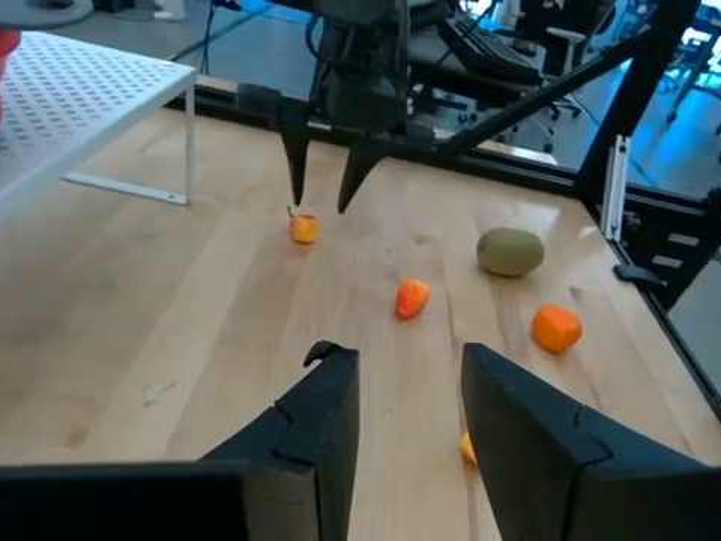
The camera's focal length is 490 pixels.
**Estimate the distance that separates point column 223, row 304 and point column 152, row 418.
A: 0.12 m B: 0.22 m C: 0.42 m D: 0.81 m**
A

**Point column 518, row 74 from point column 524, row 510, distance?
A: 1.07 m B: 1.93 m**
A

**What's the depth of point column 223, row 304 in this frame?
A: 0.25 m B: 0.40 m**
B

